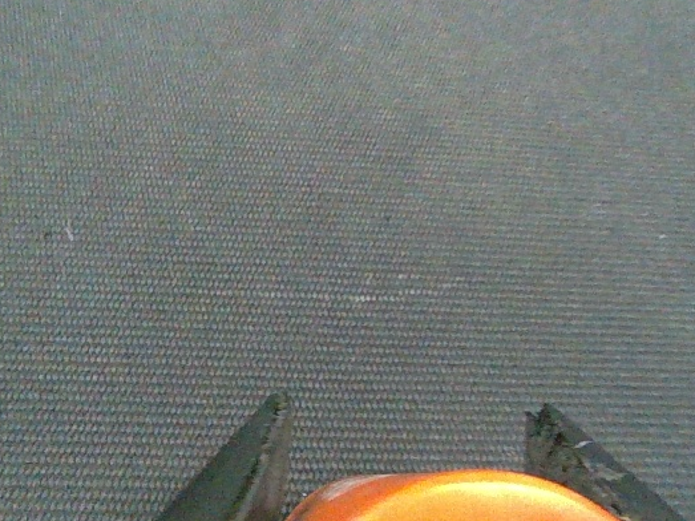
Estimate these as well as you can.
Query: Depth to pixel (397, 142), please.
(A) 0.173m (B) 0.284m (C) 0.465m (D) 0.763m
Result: A
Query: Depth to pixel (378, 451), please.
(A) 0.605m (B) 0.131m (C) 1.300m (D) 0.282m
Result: B
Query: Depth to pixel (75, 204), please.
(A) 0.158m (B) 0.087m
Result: A
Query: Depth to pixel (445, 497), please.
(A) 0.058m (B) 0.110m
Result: A
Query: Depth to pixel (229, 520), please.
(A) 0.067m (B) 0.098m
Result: A
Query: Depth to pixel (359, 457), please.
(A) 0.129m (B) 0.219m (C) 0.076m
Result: A
